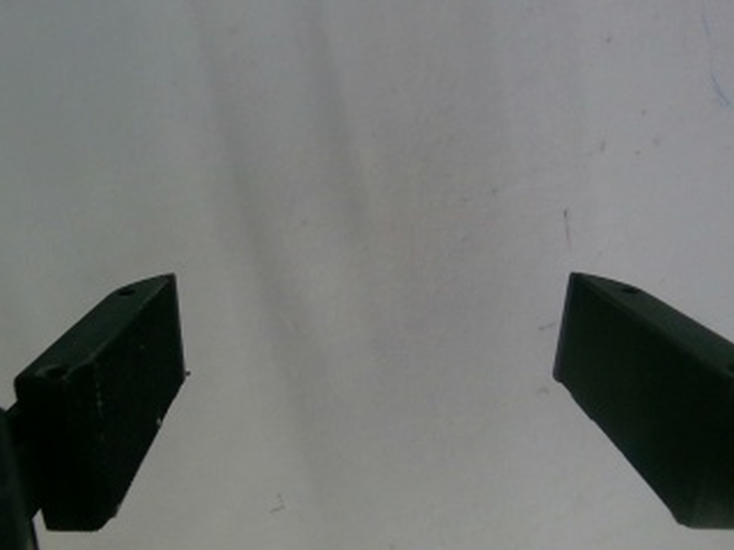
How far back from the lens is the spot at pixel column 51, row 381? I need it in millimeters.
59 mm.

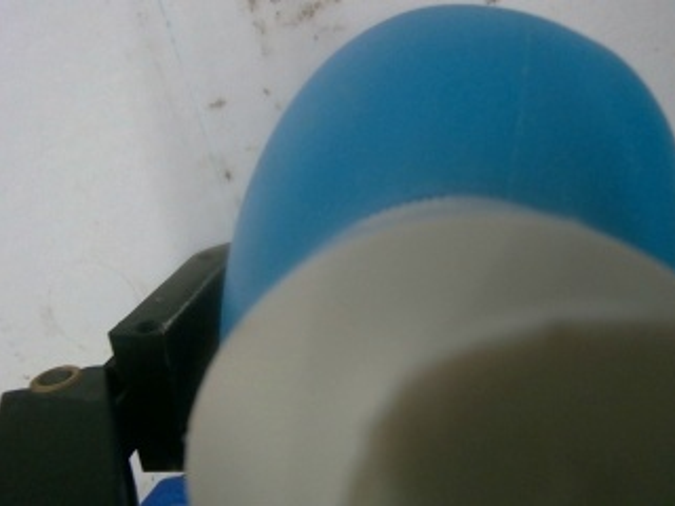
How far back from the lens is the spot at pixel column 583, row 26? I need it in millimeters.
177 mm.

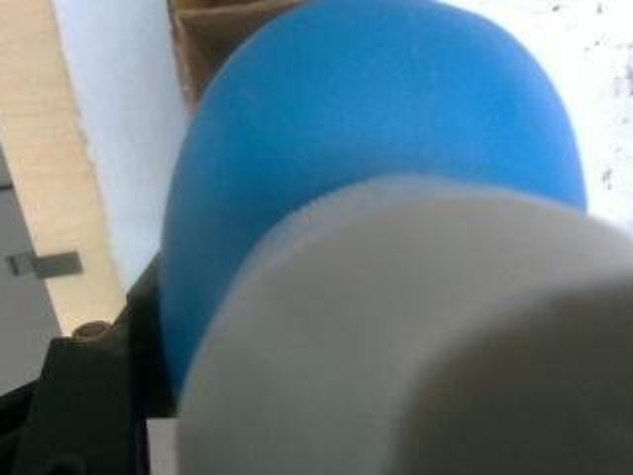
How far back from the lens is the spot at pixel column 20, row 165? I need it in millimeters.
355 mm.

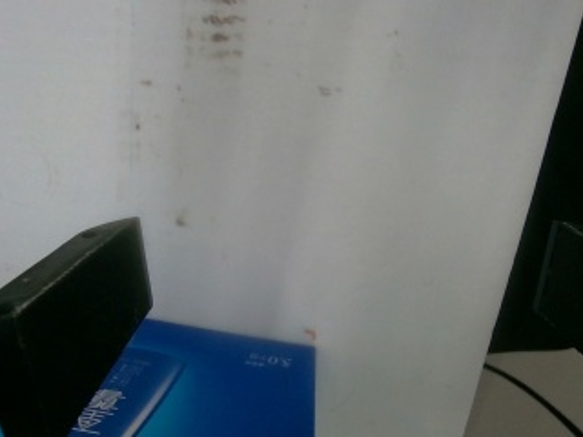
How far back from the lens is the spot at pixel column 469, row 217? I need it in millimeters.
289 mm.

